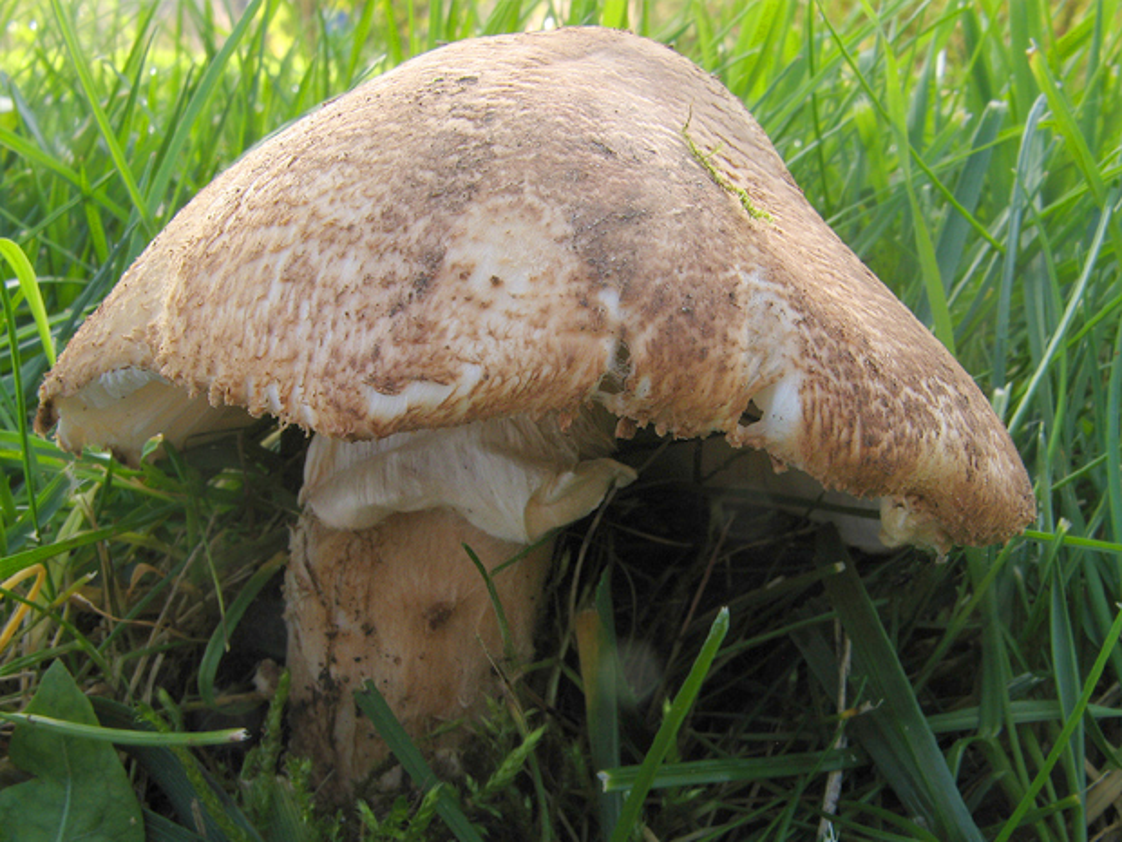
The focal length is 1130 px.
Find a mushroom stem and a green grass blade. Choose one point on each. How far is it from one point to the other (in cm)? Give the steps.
Mushroom stem: at (427, 574), depth ≈ 16.2 cm
Green grass blade: at (735, 770), depth ≈ 15.4 cm
Gap across the image ≈ 5.0 cm
Depth gap = 16.2 − 15.4 = 0.8 cm
Total distance = √(gap across the image² + depth gap²) = √(5.0² + 0.8²) = 5.1 cm
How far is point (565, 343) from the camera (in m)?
0.121
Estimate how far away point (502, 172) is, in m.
0.129
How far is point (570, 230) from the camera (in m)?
0.125
